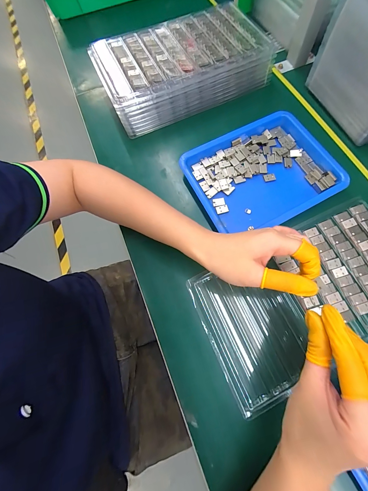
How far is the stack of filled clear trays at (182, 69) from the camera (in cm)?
42.8
